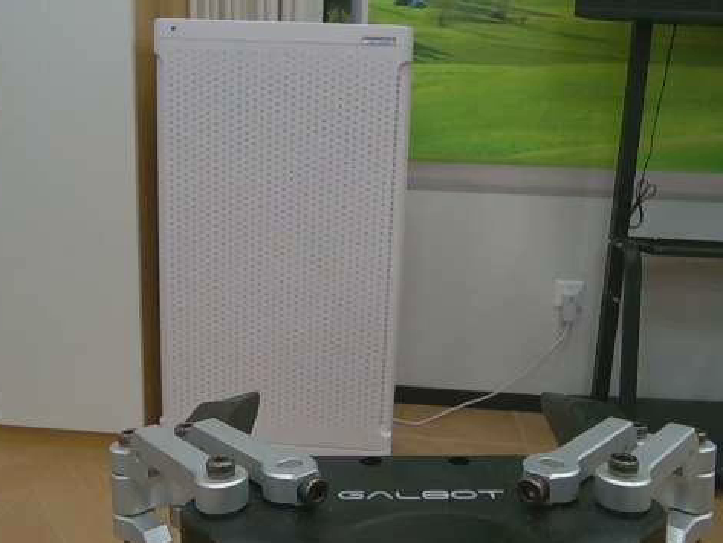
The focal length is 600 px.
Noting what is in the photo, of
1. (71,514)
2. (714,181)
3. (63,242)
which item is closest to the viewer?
(71,514)

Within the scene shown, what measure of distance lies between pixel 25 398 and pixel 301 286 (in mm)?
776

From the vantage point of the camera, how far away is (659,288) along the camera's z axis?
5.963 feet

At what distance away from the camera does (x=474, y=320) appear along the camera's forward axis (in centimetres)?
189.4

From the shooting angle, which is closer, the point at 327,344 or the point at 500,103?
the point at 327,344

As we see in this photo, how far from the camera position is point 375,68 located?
1267 mm

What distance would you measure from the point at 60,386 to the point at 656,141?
69.34 inches

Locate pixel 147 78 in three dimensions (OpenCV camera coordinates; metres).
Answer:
(-0.494, -0.446, 1.388)

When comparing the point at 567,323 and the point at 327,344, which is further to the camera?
the point at 567,323

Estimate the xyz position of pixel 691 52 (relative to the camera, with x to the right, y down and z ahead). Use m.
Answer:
(0.943, -0.625, 1.682)

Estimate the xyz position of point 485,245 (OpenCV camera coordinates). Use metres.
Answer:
(0.381, -0.080, 1.845)

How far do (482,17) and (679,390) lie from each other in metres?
1.296

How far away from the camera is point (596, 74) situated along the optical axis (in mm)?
1718

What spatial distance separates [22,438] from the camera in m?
1.620

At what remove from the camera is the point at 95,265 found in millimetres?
1431

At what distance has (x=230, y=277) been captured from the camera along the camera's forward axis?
1.384 meters

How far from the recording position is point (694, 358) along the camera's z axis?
1.849m

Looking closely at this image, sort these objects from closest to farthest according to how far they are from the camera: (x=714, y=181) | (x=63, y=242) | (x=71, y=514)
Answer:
(x=71, y=514), (x=63, y=242), (x=714, y=181)

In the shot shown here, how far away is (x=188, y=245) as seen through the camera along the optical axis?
137.7 centimetres

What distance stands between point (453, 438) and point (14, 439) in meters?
1.195

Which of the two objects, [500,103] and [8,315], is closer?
[8,315]

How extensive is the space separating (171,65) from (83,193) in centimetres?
36.9

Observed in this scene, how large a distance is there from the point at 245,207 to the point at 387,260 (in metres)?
0.339
